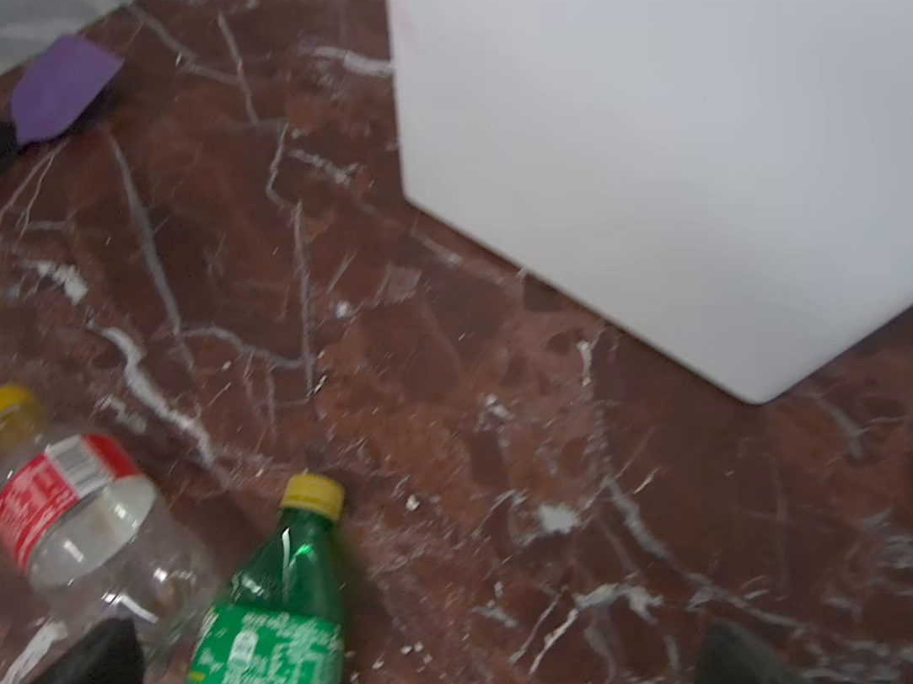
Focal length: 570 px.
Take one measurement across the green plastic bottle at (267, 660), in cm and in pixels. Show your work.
True size ≈ 6.5 cm
Edges: (201, 640), (339, 683)
Apparent size = √((339 - 201)² + (683 - 640)²) = 145 px
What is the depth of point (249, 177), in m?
0.422
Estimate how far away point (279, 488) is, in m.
0.315
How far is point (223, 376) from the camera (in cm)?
34.7
